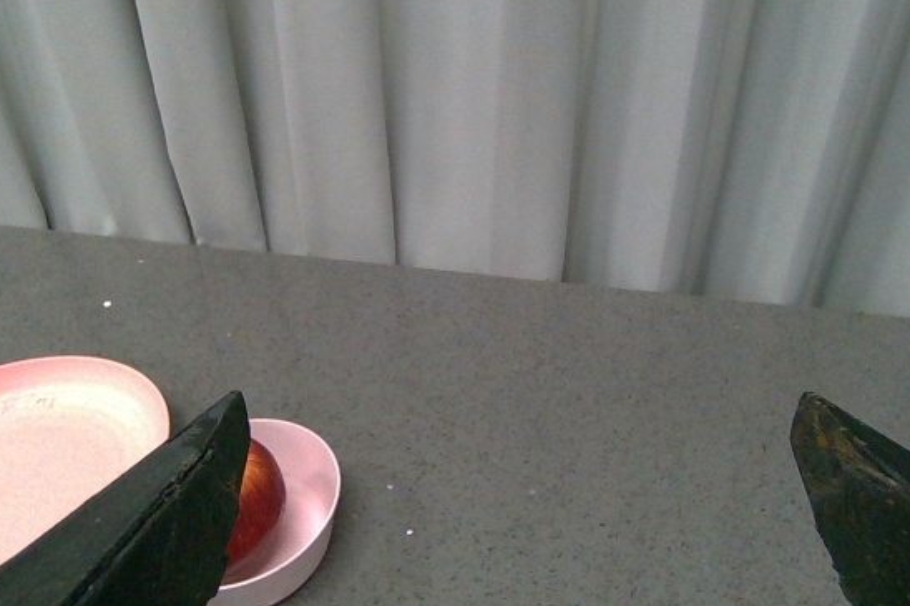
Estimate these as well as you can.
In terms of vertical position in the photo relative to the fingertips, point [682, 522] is further down.
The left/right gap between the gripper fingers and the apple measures 12 centimetres left.
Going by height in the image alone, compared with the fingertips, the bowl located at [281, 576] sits lower.
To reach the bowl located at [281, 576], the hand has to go left.
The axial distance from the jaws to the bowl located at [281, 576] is 15 centimetres.
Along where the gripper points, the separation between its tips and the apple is 18 centimetres.
